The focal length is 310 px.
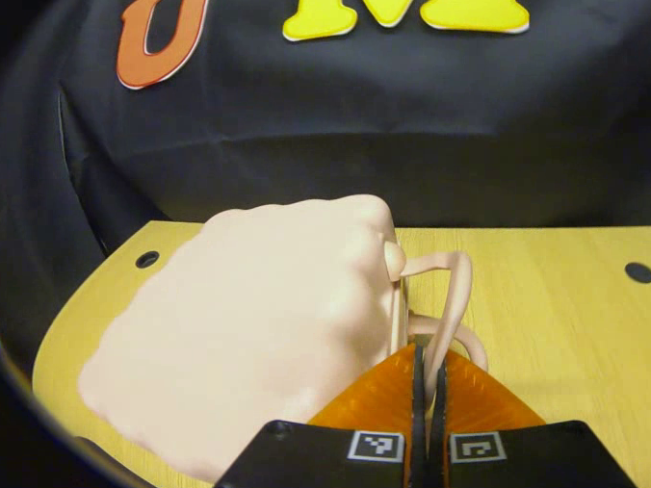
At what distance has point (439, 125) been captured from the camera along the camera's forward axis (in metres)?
0.348

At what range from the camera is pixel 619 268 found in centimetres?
28.4

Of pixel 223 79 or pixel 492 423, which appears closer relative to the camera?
pixel 492 423

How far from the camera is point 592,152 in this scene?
29.5 cm

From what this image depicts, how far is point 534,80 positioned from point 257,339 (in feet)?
1.389

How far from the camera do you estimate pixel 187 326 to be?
0.479ft

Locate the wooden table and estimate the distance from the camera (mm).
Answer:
(592, 333), 233 mm

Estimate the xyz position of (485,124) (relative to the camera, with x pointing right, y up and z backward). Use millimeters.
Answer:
(199, 179, -327)

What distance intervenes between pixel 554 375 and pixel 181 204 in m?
0.692

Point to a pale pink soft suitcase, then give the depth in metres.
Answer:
(255, 323), 0.139 metres

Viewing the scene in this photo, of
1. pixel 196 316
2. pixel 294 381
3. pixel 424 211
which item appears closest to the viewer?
pixel 294 381

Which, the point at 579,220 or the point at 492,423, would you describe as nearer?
the point at 492,423

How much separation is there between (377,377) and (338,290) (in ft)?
0.163

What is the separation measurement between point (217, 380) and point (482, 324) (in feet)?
0.956

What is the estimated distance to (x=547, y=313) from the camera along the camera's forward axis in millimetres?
280

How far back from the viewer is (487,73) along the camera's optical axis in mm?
284

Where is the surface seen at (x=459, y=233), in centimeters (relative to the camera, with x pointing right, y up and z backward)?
(20.7, 1.7, -43.8)

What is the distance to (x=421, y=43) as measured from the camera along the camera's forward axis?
291 mm

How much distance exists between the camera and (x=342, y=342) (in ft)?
0.417
